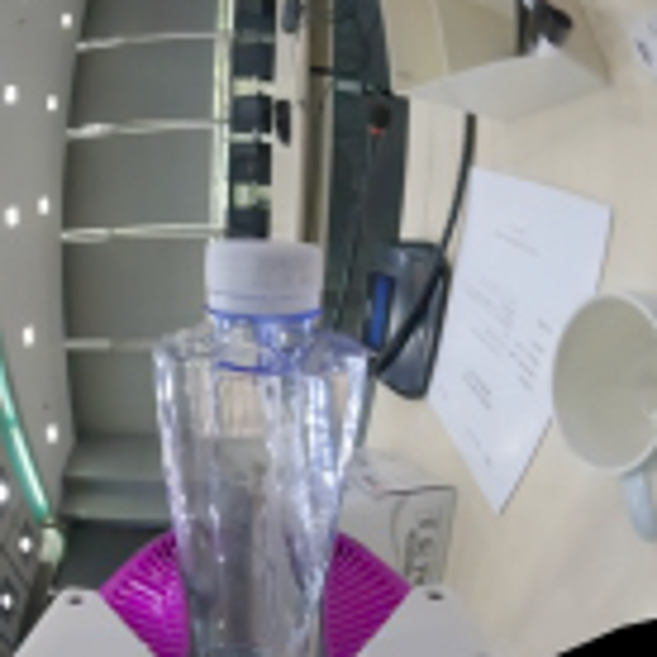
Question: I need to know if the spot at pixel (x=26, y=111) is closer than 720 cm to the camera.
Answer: Yes.

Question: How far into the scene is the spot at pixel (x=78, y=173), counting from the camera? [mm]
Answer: That's 4283 mm.

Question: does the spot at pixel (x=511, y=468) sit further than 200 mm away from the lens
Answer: Yes.

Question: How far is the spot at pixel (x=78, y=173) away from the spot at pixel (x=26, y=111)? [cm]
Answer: I get 140.0 cm.

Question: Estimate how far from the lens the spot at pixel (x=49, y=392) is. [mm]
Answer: Estimated at 4007 mm.

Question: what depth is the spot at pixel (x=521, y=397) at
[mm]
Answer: Close to 350 mm.

